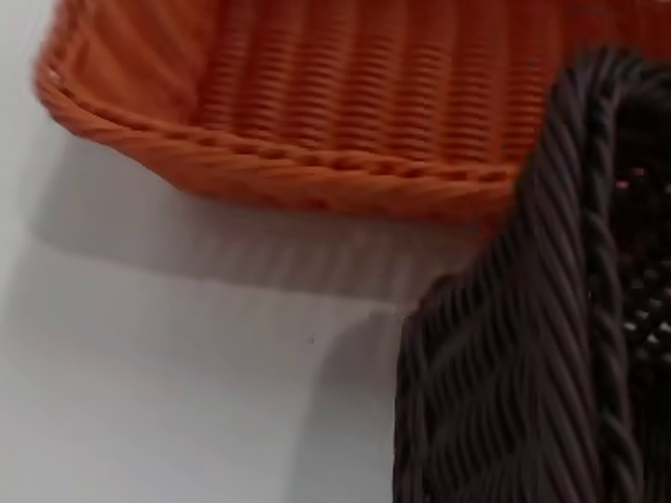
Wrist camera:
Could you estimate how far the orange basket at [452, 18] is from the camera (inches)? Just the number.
20.6

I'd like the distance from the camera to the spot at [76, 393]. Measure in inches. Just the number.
17.2

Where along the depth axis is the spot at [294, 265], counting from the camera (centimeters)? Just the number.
46.2

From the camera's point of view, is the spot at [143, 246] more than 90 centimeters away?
No.

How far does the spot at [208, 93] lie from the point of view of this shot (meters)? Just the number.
0.507

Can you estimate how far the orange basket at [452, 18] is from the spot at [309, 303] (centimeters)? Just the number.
17.1

